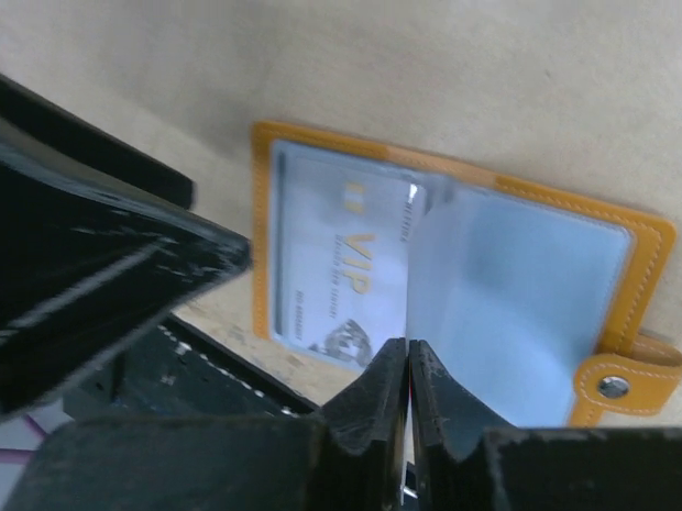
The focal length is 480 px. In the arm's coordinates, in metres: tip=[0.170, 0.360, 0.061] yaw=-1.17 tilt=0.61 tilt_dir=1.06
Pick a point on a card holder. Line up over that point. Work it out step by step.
Card holder: pixel (418, 246)
Where the gripper would land: (450, 304)
Offset right in the image ≈ -0.013 m
Offset up in the image ≈ 0.022 m
Image right, in the arm's axes = (cos(yaw), sin(yaw)) = (cos(-1.17), sin(-1.17)) = (0.390, -0.921)
Image up, in the arm's axes = (-sin(yaw), cos(yaw)) = (0.921, 0.390)
Move = offset right * image right + offset up * image up = -0.013 * (0.390, -0.921) + 0.022 * (0.921, 0.390) = (0.015, 0.021) m
New position = tip + move = (0.170, 0.360) + (0.015, 0.021) = (0.185, 0.381) m
Length of the move = sqrt(0.015^2 + 0.021^2) = 0.026 m
Lined up to begin with (within 0.02 m)? 0.026 >= 0.02, so no
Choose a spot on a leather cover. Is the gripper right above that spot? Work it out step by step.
Leather cover: pixel (635, 357)
Where the gripper would land: (450, 304)
Offset right in the image ≈ 0.067 m
Offset up in the image ≈ -0.010 m
Image right, in the arm's axes = (cos(yaw), sin(yaw)) = (cos(-1.17), sin(-1.17)) = (0.390, -0.921)
Image up, in the arm's axes = (-sin(yaw), cos(yaw)) = (0.921, 0.390)
Move = offset right * image right + offset up * image up = 0.067 * (0.390, -0.921) + (-0.010) * (0.921, 0.390) = (0.017, -0.066) m
New position = tip + move = (0.170, 0.360) + (0.017, -0.066) = (0.187, 0.294) m
Length of the move = sqrt(0.017^2 + (-0.066)^2) = 0.068 m
Lined up (within 0.02 m)? 0.068 >= 0.02, so no
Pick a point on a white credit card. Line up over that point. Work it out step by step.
White credit card: pixel (353, 198)
Where the gripper would land: (450, 304)
Offset right in the image ≈ -0.037 m
Offset up in the image ≈ 0.038 m
Image right, in the arm's axes = (cos(yaw), sin(yaw)) = (cos(-1.17), sin(-1.17)) = (0.390, -0.921)
Image up, in the arm's axes = (-sin(yaw), cos(yaw)) = (0.921, 0.390)
Move = offset right * image right + offset up * image up = -0.037 * (0.390, -0.921) + 0.038 * (0.921, 0.390) = (0.021, 0.049) m
New position = tip + move = (0.170, 0.360) + (0.021, 0.049) = (0.191, 0.409) m
Length of the move = sqrt(0.021^2 + 0.049^2) = 0.053 m
Lined up to begin with (within 0.02 m)? 0.053 >= 0.02, so no
